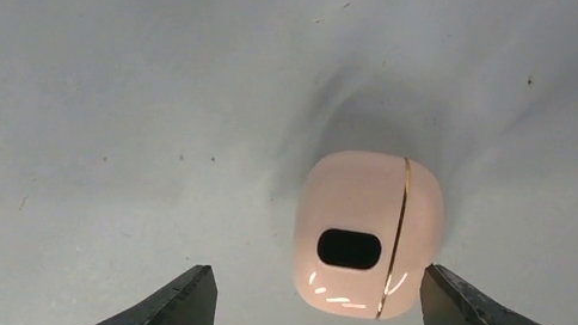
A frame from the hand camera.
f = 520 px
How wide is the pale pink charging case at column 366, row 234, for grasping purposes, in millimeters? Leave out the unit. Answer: 43
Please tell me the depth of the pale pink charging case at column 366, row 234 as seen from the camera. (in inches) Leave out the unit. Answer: 5.9
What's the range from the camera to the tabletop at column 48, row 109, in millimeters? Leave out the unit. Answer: 159
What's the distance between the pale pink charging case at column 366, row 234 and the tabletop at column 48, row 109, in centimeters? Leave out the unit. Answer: 10.6
